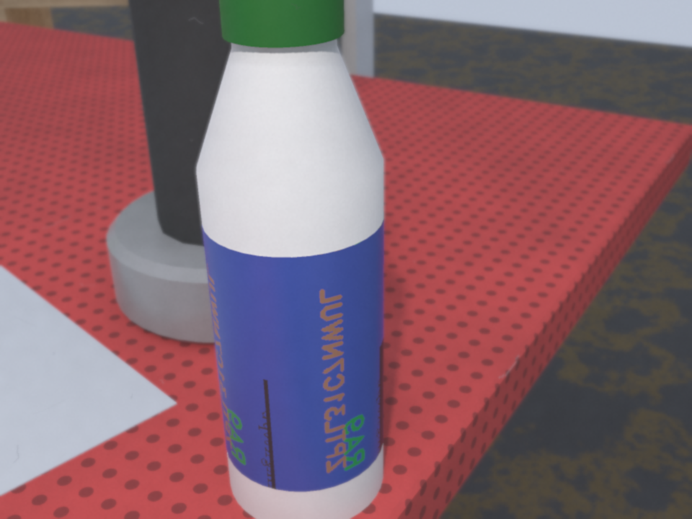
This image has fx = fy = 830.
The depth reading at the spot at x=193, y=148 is 317 mm.
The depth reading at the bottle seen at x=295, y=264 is 205 mm.
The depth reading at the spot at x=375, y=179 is 209 mm.
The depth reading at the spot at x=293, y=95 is 195 mm.
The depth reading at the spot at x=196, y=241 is 336 mm.
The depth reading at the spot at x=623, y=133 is 548 mm.
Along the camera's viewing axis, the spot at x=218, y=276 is 217 mm out.
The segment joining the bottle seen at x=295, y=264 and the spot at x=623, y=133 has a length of 404 mm.
